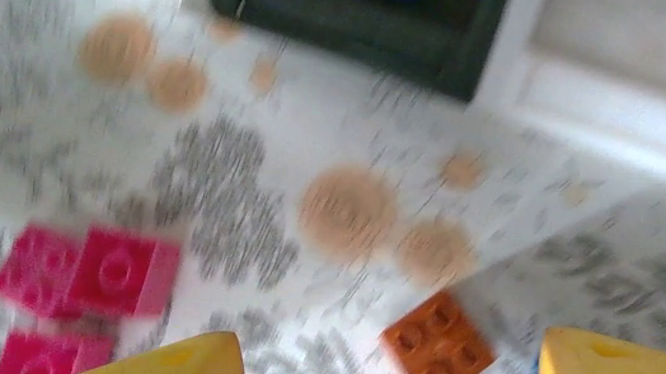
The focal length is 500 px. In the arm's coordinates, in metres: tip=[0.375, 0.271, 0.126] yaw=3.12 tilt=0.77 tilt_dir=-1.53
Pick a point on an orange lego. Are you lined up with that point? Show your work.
Orange lego: pixel (440, 344)
Going straight down, the gripper lands at: (406, 344)
Error right in the image: about 0.012 m
Error up in the image: about -0.001 m
Image right, in the arm's axes = (cos(yaw), sin(yaw)) = (cos(3.12), sin(3.12)) = (-1.000, 0.022)
Image up, in the arm's axes = (-sin(yaw), cos(yaw)) = (-0.022, -1.000)
Move = error right * image right + error up * image up = 0.012 * (-1.000, 0.022) + (-0.001) * (-0.022, -1.000) = (-0.012, 0.001) m
Target = tip + move = (0.375, 0.271) + (-0.012, 0.001) = (0.363, 0.272) m
Length of the move = sqrt((-0.012)^2 + 0.001^2) = 0.012 m
Lined up (within 0.02 m)? 0.012 < 0.02, so yes
